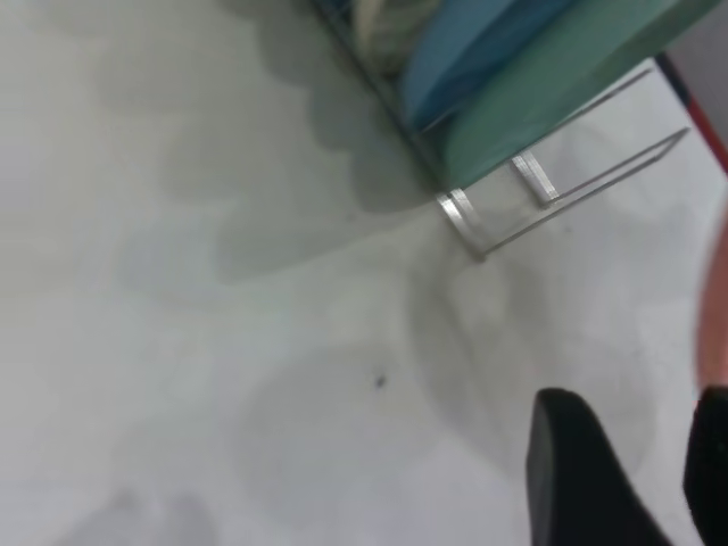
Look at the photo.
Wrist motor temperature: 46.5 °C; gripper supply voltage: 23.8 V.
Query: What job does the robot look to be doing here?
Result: It seems to be loading plates into a dish rack or taking them out.
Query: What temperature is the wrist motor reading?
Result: The wrist motor is reading 46.5 °C.
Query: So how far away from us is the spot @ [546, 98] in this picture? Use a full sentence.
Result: The camera is separated from the spot @ [546, 98] by 269 mm.
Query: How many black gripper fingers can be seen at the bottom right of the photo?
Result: Two fingers
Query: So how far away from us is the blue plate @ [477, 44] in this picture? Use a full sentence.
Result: Measured from the camera, the blue plate @ [477, 44] is 257 mm away.
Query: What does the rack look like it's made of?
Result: The rack looks like it's made of shiny metal wire.
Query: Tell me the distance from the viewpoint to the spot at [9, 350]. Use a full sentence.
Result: In this image, the depth of the spot at [9, 350] is roughly 212 mm.
